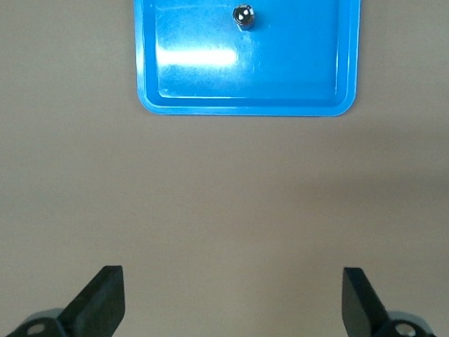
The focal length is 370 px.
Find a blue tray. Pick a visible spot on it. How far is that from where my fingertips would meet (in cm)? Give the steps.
Where the fingertips would meet: at (232, 287), depth ≈ 16.4 cm
Blue tray: at (205, 61), depth ≈ 58.6 cm
Forward = object depth - fingertip depth = 58.6 - 16.4 = 42.2 cm
Right of the fingertips ≈ -6.9 cm
Down from the fingertips ≈ -19.6 cm
Straight-line distance = √(forward² + right² + down²) = √(42.2² + (-6.9)² + (-19.6)²) = 47.0 cm
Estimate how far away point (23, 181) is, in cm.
62.6
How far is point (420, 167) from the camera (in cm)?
60.2
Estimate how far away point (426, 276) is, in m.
0.63
